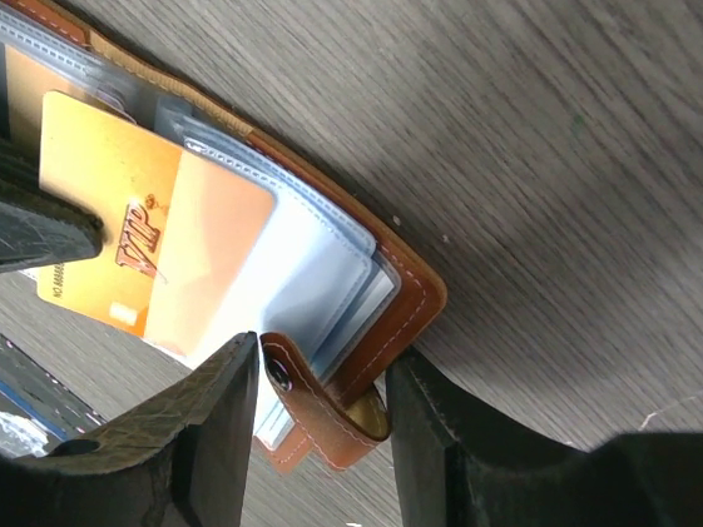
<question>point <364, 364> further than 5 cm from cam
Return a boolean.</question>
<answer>true</answer>
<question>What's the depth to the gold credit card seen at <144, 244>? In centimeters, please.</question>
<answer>14.3 cm</answer>
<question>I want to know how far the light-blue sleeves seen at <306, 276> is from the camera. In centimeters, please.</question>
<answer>12.6 cm</answer>
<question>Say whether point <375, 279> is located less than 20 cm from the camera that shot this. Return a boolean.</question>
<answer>true</answer>
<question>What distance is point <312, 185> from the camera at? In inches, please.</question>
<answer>4.7 in</answer>
